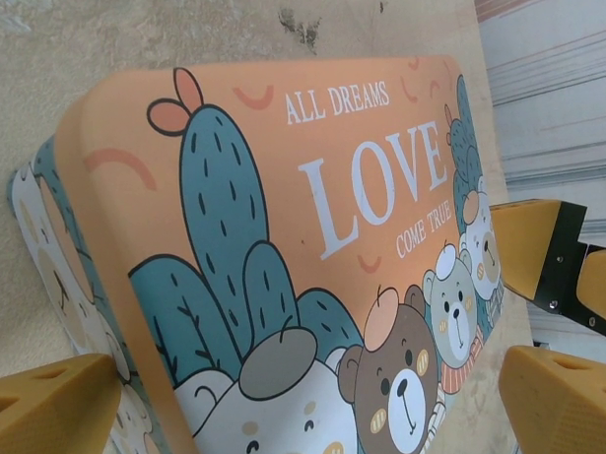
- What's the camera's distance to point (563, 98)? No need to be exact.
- Approximately 455 mm.
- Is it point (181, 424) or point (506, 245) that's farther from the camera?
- Point (506, 245), it's more distant.
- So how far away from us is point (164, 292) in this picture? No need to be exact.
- The camera is 64 mm from point (164, 292).
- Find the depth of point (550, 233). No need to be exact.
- It's about 210 mm away.
